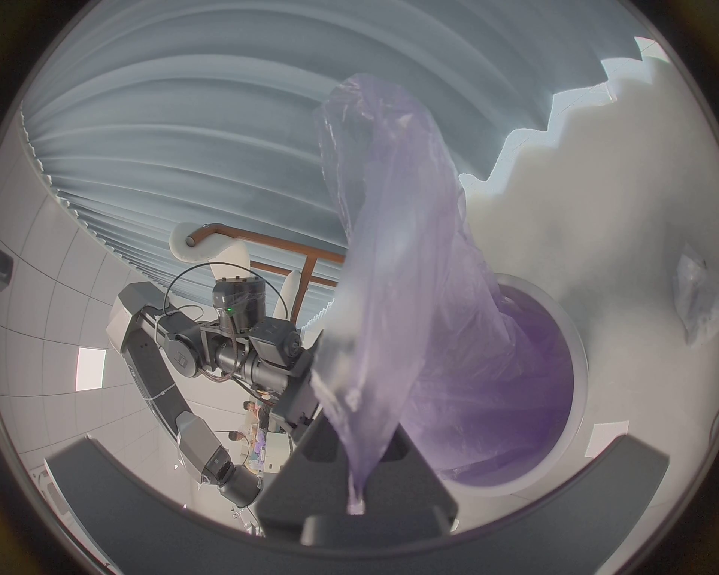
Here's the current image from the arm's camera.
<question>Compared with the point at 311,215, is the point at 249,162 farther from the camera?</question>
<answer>no</answer>
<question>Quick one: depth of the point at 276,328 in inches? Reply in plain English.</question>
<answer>Approximately 6.3 inches.</answer>
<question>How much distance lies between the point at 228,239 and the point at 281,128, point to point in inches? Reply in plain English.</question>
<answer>Around 12.9 inches, point to point.</answer>
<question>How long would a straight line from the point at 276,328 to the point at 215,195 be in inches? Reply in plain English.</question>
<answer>Around 32.5 inches, point to point.</answer>
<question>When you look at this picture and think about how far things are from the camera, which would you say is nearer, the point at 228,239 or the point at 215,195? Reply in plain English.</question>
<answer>That would be the point at 228,239.</answer>
